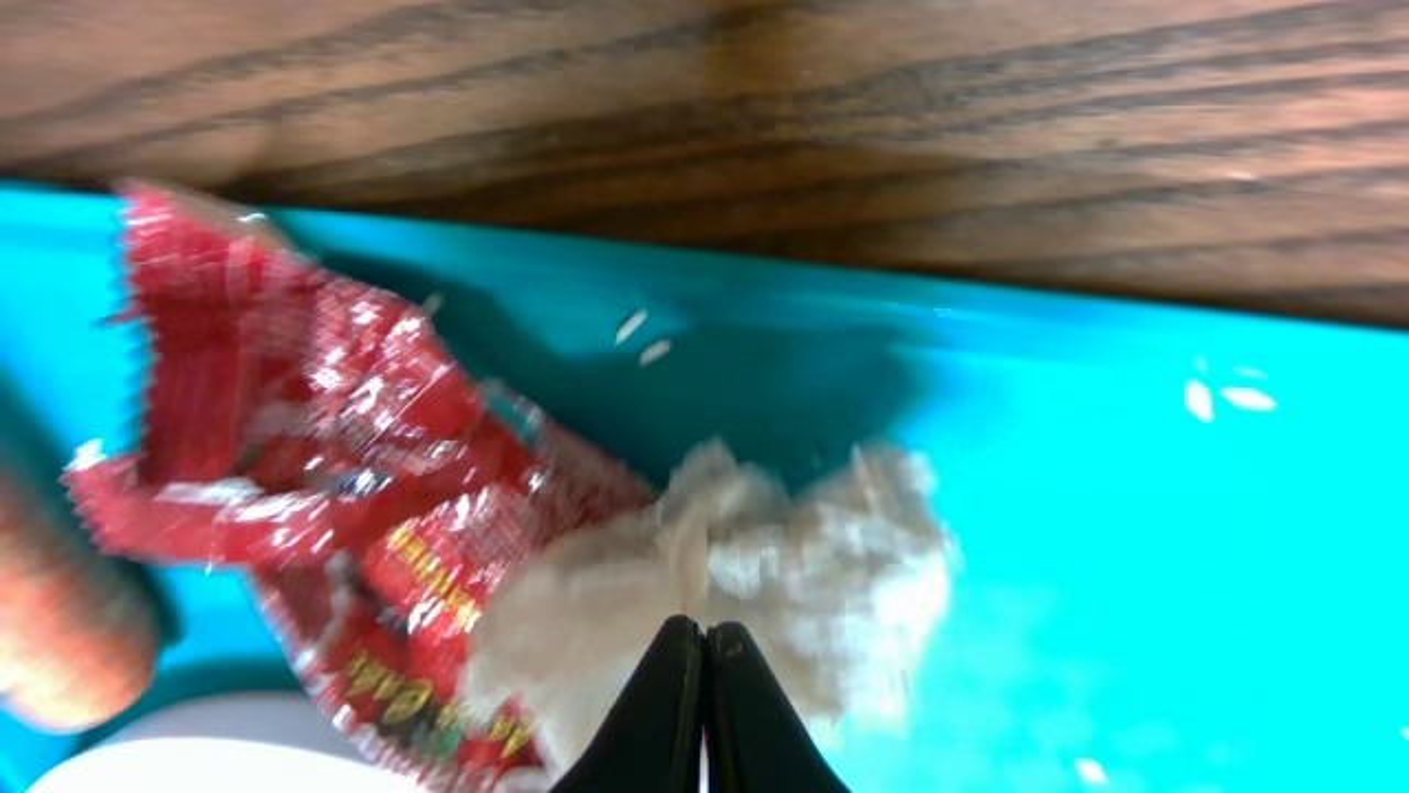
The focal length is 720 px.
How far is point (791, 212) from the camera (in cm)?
11.3
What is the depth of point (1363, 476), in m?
0.120
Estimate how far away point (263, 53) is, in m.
0.111
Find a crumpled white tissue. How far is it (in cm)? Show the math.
Position in the image: (771, 576)
Opposite edges: (472, 632), (956, 562)
Size in the image = sqrt((956 - 472)**2 + (632 - 562)**2) = 489 px
Actual size ~ 7.8 cm
Distance from the camera = focal length * actual size / size in the image = 720 * 7.8 / 489 = 11.5 cm
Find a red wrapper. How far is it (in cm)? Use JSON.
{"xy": [333, 485], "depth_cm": 11.8}
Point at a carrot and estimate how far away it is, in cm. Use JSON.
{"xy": [67, 617], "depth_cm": 14.5}
